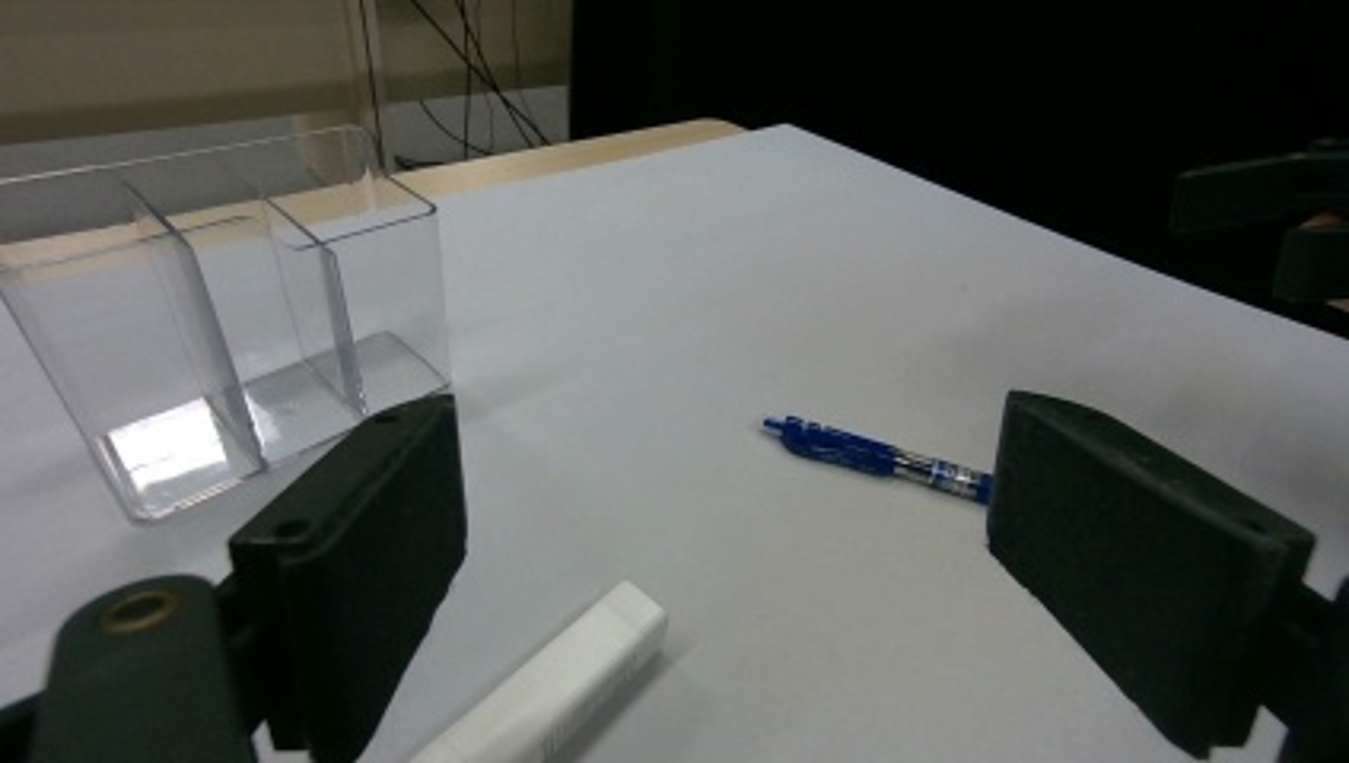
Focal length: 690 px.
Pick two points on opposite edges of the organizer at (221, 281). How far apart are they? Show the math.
Physical size ~ 11.9 cm
Edge pixels: (202, 149), (254, 472)
Size in pixels = sqrt((254 - 202)**2 + (472 - 149)**2) = 327 px
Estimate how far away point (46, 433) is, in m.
0.262
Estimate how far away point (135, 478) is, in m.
0.229
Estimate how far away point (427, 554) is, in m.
0.083
